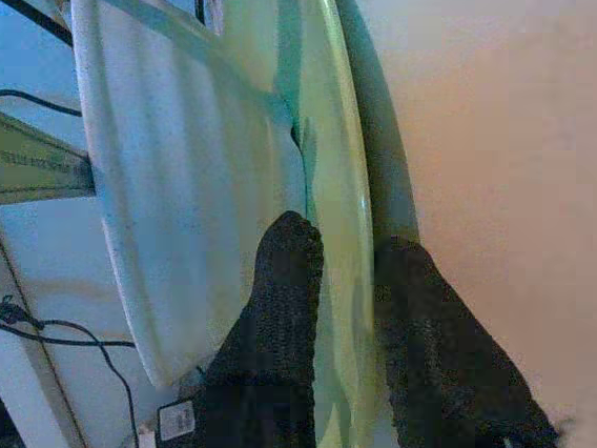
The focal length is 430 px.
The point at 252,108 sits 15.4 cm from the camera.
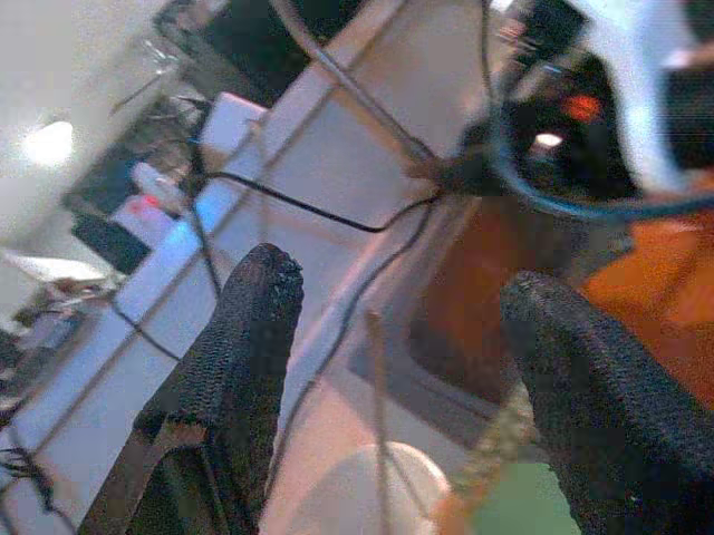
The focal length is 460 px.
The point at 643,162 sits 16.6 cm from the camera.
